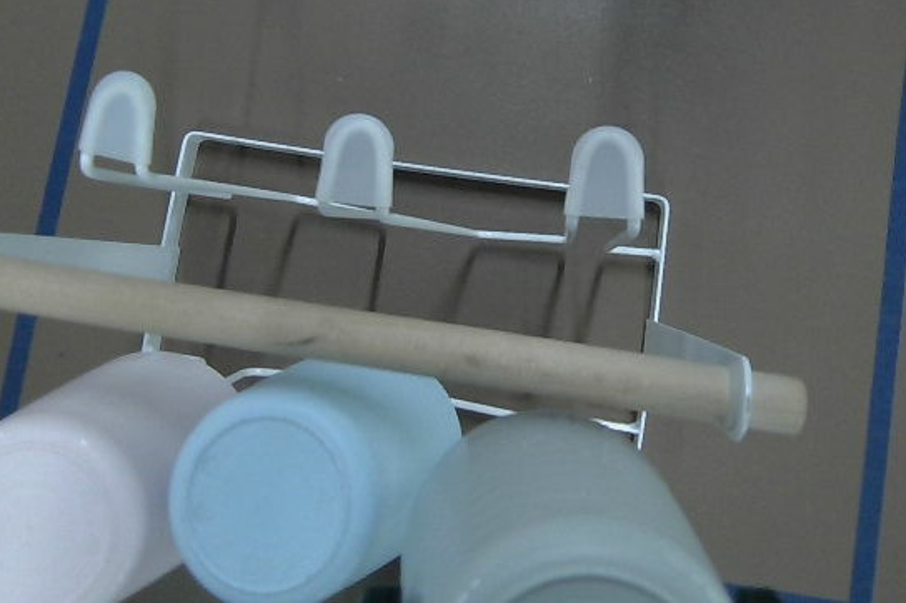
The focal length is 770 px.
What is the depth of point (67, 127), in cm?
37.7
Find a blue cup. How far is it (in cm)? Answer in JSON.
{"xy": [302, 493], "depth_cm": 19.5}
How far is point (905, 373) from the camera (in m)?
0.346
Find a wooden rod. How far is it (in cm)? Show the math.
Location: (385, 340)
Edge pixels: (345, 362), (353, 310)
Span in the image = sqrt((353 - 345)^2 + (362 - 310)^2) = 53 px
Real span: about 1.3 cm
Depth = focal length * real span / span in the image = 770 * 1.3 / 53 = 18.9 cm
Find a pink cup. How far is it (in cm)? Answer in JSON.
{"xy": [84, 472], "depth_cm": 19.9}
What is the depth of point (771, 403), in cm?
17.8
